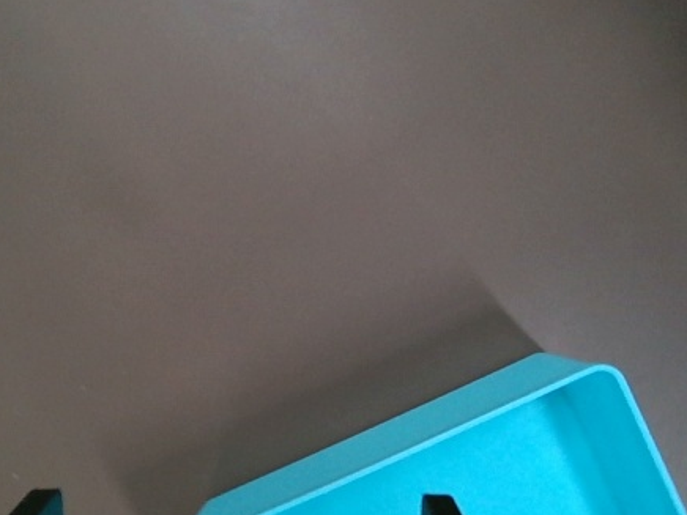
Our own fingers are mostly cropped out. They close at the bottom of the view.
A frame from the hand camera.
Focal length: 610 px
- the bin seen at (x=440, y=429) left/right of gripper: right
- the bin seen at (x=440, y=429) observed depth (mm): 385
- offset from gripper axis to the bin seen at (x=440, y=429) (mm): right 110, then down 56
